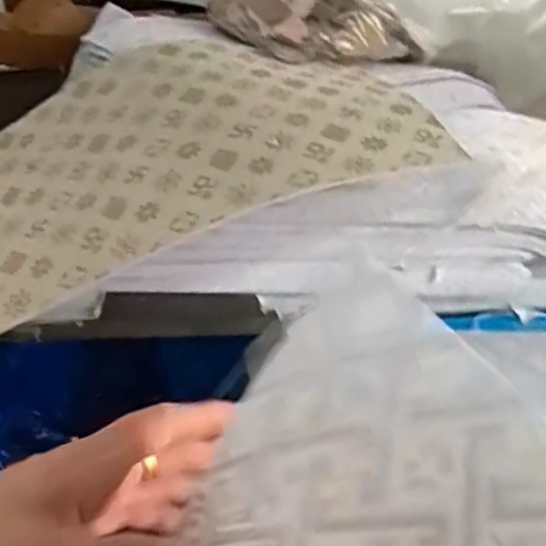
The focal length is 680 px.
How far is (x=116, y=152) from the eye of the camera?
0.55 meters

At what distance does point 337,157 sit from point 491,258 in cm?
19.6

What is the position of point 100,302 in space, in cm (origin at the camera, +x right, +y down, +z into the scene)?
(-14.2, 2.4, 55.3)

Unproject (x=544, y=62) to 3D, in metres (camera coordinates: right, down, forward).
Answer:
(0.338, -0.263, 0.847)

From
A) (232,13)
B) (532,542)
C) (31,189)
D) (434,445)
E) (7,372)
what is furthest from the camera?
(7,372)

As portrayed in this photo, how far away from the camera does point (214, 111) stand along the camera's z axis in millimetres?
550

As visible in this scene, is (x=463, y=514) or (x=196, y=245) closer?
(x=463, y=514)

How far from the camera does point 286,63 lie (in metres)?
0.65

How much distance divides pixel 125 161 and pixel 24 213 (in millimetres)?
96

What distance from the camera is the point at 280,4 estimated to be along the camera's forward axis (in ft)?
2.41

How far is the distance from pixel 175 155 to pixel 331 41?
249 mm

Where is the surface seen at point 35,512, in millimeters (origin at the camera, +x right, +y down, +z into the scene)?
(-97, 98, 277)

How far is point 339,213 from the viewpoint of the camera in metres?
0.55

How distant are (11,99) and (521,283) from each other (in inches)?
20.37

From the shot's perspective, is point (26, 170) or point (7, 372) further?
point (7, 372)

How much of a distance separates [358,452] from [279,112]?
0.38 meters

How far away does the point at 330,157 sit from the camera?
51.3 centimetres

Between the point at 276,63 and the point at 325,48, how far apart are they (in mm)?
73

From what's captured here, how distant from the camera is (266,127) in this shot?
539 millimetres

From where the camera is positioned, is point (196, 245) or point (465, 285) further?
point (465, 285)

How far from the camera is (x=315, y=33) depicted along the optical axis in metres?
0.67

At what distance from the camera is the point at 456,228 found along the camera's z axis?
1.903ft

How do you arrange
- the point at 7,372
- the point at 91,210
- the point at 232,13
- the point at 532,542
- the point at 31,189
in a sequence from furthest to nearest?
the point at 7,372 > the point at 232,13 > the point at 31,189 > the point at 91,210 > the point at 532,542
